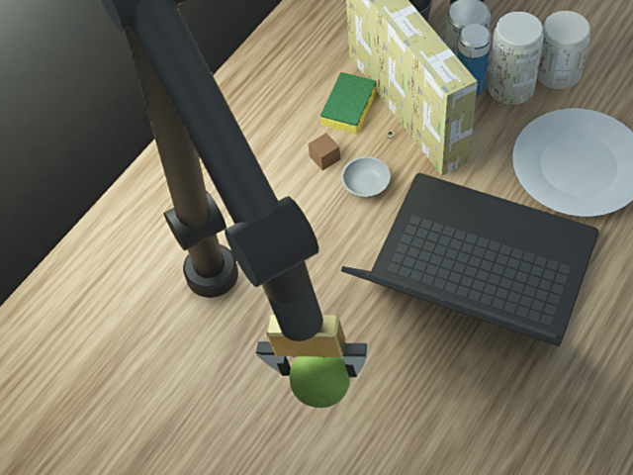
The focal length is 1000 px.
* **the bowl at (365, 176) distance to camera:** 166 cm.
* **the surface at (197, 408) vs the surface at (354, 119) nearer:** The surface at (197, 408).
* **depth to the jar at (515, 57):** 162 cm.
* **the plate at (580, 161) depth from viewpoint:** 165 cm.
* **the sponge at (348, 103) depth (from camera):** 171 cm.
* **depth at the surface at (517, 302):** 151 cm.
